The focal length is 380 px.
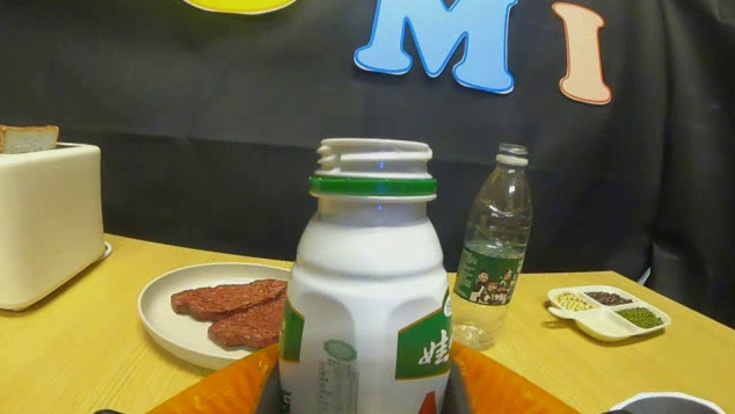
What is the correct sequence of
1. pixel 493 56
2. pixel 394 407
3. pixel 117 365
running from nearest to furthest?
pixel 394 407
pixel 117 365
pixel 493 56

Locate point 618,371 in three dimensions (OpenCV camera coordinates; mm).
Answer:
(229, 176, 261)

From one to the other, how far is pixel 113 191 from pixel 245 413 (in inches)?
26.10

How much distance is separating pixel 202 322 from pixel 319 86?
536 millimetres

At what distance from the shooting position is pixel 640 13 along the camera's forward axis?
0.749 meters

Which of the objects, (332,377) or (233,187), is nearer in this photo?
(332,377)

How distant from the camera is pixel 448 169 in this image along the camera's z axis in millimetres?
749

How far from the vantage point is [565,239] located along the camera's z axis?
848mm

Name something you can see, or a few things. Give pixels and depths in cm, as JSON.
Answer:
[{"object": "bottle", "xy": [369, 343], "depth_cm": 9.4}]

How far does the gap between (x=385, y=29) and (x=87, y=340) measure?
0.726 meters

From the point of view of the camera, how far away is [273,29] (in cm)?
60.8

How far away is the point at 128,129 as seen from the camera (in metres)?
0.568

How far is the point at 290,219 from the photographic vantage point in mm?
681

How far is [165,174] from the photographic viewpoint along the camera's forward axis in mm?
608

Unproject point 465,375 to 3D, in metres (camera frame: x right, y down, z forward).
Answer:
(0.032, 0.063, 0.111)

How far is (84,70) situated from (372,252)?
2.401ft

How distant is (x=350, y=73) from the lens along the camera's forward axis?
663 millimetres

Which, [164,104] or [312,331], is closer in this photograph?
[312,331]
